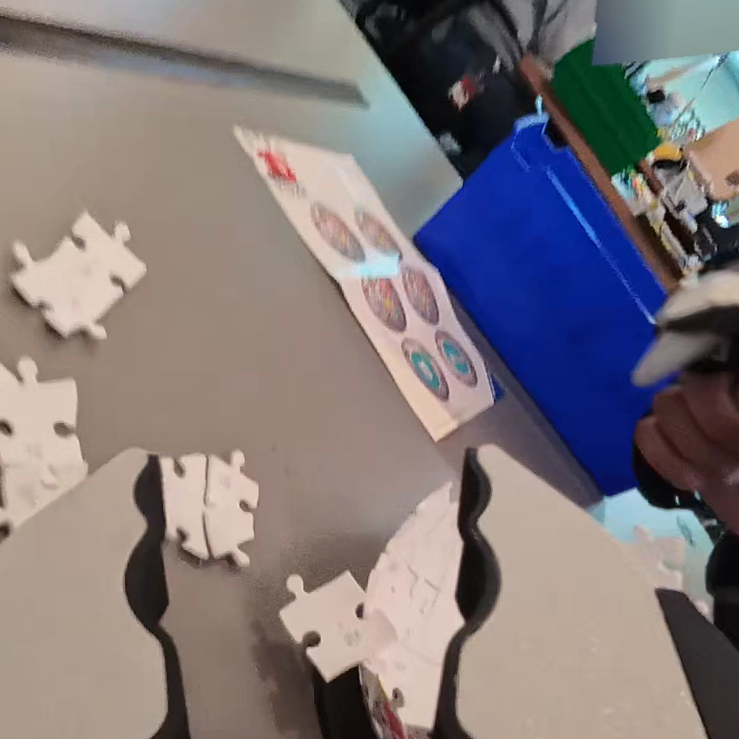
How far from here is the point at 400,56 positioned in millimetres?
2334

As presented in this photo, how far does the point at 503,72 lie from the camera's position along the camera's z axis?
229.7 centimetres

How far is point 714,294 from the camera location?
293mm

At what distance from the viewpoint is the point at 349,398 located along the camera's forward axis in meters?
0.341

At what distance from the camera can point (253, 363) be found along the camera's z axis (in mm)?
294

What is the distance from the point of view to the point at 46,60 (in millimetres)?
309

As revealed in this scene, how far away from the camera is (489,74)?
7.463 ft

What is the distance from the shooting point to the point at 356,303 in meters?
0.405
